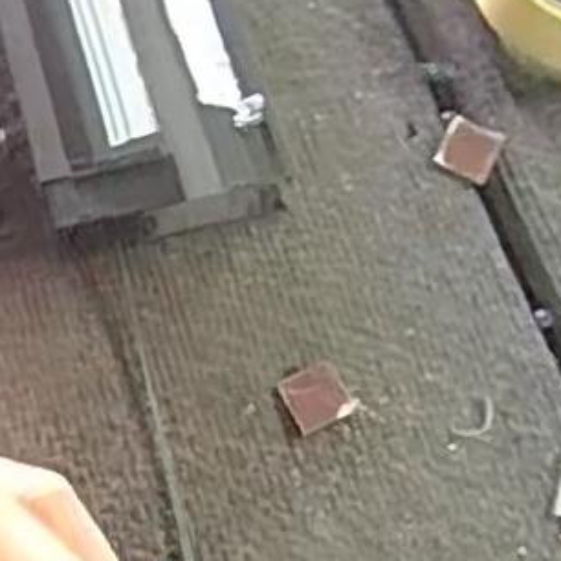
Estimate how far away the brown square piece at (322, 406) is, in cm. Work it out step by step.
Opposite edges: (286, 418), (347, 385)
Actual size ≈ 2.4 cm
Apparent size = √((347 − 286)² + (418 − 385)²) = 69 px
Focal length ≈ 1170 px
Depth = focal length × actual size ÷ apparent size = 1170 × 2.4 ÷ 69 = 40.7 cm
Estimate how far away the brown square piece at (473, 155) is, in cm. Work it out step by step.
Opposite edges: (440, 139), (497, 163)
Actual size ≈ 2.4 cm
Apparent size = √((497 − 440)² + (163 − 139)²) = 62 px
Depth = focal length × actual size ÷ apparent size = 1170 × 2.4 ÷ 62 = 45.3 cm
